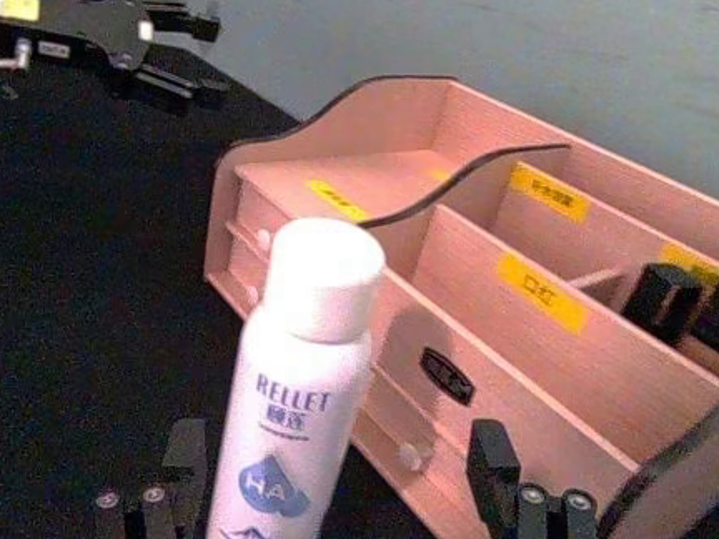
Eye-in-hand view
Q: depth of point <125, 257>
Roughly is fine.
A: 425 mm
Q: How far is point <85, 363> beyond the cleanser at <297, 416> as seen from the camera? Roughly is fine.
A: 125 mm
Q: Between point <125, 257> and point <355, 341>, how far is it? Roughly is fine.
A: 269 mm
